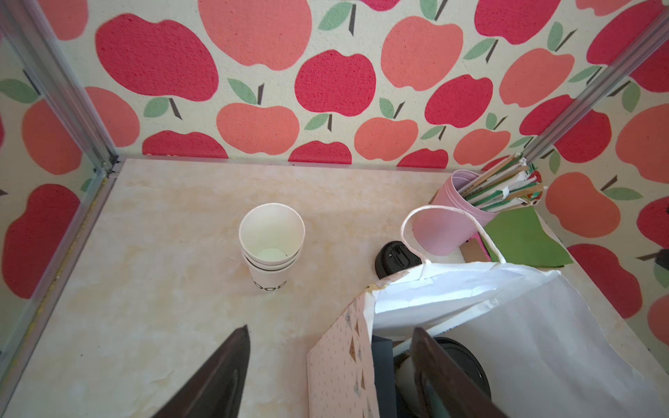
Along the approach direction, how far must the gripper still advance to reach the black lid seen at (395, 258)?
Around 30.2 centimetres to go.
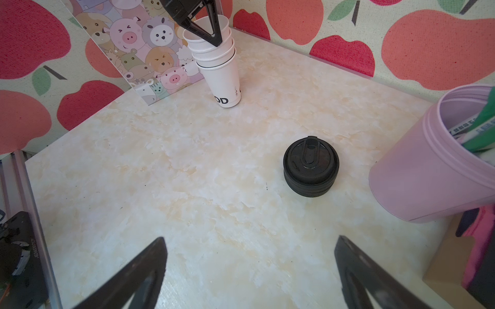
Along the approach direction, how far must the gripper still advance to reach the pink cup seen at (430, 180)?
Around 9.4 centimetres to go.
